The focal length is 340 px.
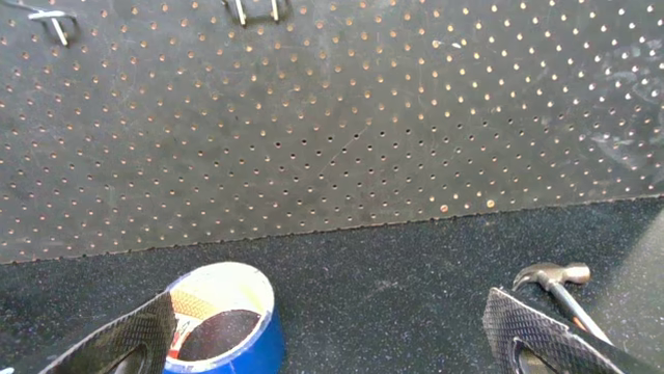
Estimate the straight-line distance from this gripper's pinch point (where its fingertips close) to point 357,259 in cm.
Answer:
23.8

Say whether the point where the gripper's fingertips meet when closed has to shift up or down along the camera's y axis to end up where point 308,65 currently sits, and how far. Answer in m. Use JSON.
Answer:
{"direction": "up", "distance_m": 0.142}

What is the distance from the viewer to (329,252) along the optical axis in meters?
0.34

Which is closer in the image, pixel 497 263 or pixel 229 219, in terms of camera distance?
pixel 497 263

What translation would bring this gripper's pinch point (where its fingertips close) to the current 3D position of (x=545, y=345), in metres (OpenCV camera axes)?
(0.046, 0.003, -0.027)

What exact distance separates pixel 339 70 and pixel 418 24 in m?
0.08

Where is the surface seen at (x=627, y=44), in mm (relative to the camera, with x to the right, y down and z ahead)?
(272, -134, 309)

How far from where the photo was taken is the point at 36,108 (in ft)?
1.02

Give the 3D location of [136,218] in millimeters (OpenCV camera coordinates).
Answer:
(-206, 30, 359)

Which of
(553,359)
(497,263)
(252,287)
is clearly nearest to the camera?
(553,359)

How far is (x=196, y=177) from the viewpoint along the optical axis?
0.34m

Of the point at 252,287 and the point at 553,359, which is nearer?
the point at 553,359

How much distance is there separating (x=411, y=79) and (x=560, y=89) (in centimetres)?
14.7

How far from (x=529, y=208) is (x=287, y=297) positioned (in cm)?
28.1

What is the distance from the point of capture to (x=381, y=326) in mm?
265

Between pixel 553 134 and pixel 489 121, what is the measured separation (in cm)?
7.2

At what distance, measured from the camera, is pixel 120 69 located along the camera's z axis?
300mm

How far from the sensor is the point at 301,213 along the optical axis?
1.197 ft

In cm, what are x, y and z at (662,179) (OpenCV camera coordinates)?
(36.3, -1.2, 36.9)

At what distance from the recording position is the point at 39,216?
354 mm

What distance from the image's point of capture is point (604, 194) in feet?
1.23

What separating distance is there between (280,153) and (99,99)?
17.2 centimetres

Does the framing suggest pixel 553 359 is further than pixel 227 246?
No

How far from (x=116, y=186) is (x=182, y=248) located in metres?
0.09

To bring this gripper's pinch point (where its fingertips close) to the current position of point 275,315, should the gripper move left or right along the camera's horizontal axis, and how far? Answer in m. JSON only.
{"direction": "left", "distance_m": 0.039}

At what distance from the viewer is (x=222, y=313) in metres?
0.29

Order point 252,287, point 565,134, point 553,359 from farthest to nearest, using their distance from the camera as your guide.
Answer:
point 565,134
point 252,287
point 553,359
